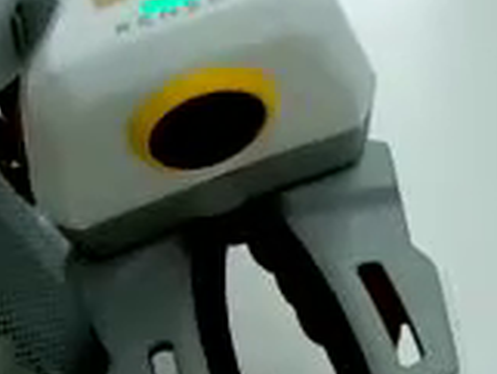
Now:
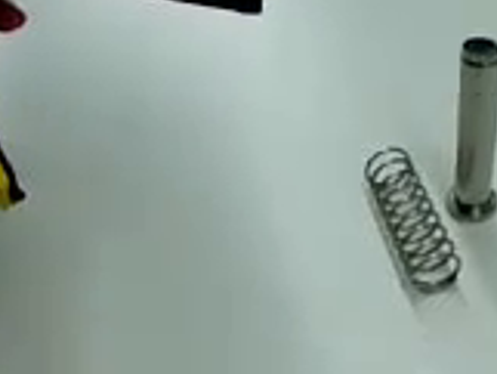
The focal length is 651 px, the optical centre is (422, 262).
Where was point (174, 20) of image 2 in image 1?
hidden
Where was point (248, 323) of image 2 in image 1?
out of view
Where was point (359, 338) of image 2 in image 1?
out of view
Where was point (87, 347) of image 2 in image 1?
out of view
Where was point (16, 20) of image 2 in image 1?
hidden
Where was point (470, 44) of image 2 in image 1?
out of view
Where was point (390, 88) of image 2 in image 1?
out of view
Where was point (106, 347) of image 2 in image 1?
out of view
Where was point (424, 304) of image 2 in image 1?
out of view
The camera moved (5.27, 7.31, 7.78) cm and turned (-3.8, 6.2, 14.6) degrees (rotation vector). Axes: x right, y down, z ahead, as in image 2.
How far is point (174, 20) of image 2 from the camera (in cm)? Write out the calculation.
In image 1: hidden, so can't triangulate
Depth ≈ 31.1 cm
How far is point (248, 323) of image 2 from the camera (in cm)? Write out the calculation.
In image 1: out of view, so can't triangulate
Depth ≈ 17.9 cm
